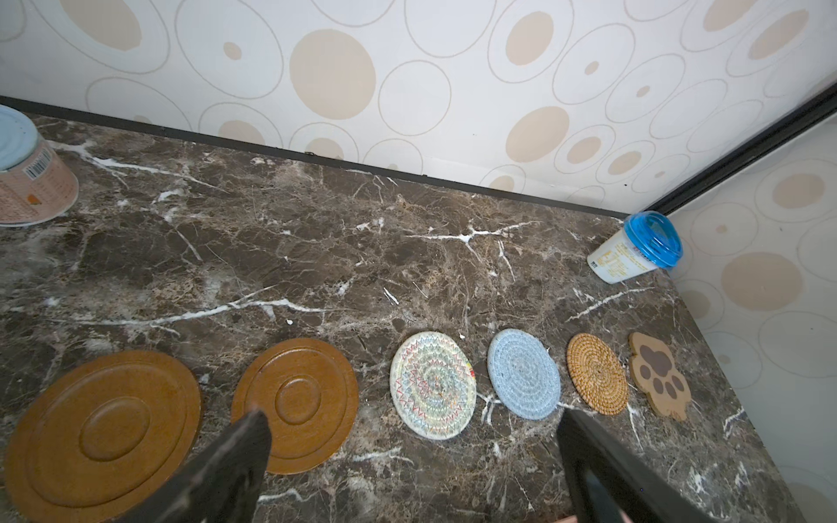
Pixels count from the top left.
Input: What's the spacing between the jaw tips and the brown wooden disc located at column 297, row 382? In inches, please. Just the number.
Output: 9
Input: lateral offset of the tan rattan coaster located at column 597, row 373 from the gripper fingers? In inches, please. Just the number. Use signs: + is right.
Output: +10
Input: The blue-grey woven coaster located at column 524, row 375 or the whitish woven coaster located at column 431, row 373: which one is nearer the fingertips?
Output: whitish woven coaster
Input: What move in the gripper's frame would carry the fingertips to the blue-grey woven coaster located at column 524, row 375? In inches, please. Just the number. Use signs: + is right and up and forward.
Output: +6, -8, +8
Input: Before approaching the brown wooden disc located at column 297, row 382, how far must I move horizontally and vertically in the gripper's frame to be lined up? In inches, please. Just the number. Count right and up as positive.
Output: -4, -5
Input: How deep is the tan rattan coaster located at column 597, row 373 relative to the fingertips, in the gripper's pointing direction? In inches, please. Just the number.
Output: 10
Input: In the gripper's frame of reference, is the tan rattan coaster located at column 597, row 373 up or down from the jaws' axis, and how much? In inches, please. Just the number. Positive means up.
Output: -9
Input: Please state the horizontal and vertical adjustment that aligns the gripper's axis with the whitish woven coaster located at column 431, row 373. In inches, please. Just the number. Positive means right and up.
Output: +1, -7
